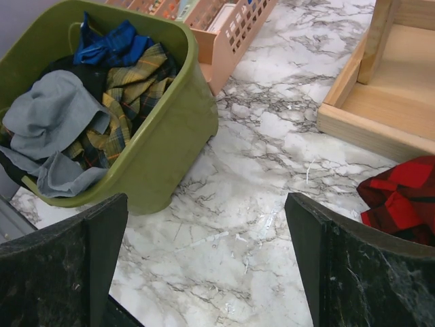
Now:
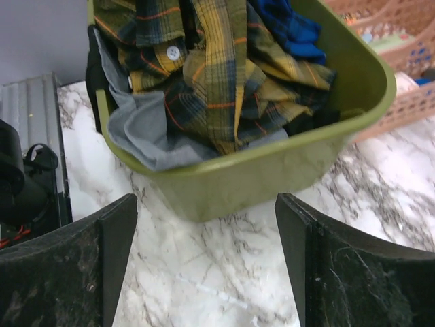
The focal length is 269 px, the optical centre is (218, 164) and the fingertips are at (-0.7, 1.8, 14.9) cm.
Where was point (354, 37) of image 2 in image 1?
[155, 19]
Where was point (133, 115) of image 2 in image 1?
[49, 174]
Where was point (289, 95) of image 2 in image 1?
[150, 81]
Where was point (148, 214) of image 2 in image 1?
[131, 230]
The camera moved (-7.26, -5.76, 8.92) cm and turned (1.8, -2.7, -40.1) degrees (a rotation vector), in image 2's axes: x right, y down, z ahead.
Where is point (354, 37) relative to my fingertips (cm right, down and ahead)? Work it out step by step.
In image 1: (155, 19)
Lens distortion: small
Corrected for the turn = (155, 19) rotated by (-1.8, 2.7, 40.1) degrees = (271, 27)
Disparity in x = 271 - 354 = -83 px
Pixels from centre = 271 - 218 = 53 px
Depth = (focal length × move right - pixels from centre × move ahead) / disparity = (269 × (-7.26) - 53 × 8.92) / (-83) = (-1952.94 - 472.76) / (-83) = -2425.7 / (-83) = 29.2 cm
Right of the camera ≈ 15.0 cm
Down from the camera ≈ -14.0 cm
Offset = (right, down, depth) - fingertips = (15.0, -14.0, 29.2) - (-0.7, 1.8, 14.9) = (15.7, -15.8, 14.3) cm
Between the fingers? no
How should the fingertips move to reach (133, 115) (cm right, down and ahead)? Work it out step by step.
In image 1: (49, 174)
Lens distortion: small
Corrected for the turn = (49, 174) rotated by (-1.8, 2.7, 40.1) degrees = (95, 78)
Disparity in x = 95 - 133 = -38 px
Pixels from centre = 95 - 218 = -123 px
Depth = (focal length × move right - pixels from centre × move ahead) / disparity = (269 × (-7.26) - (-123) × 8.92) / (-38) = (-1952.94 - (-1097.16)) / (-38) = -855.78 / (-38) = 22.5 cm
Right of the camera = (x - centre x) × depth / focal length = (133 - 218) × 22.5 / 269 = -7.1 cm
Down from the camera = (y - centre y) × depth / focal length = (115 - 164) × 22.5 / 269 = -4.1 cm
Offset = (right, down, depth) - fingertips = (-7.1, -4.1, 22.5) - (-0.7, 1.8, 14.9) = (-6.4, -5.9, 7.6) cm
Between the fingers? no
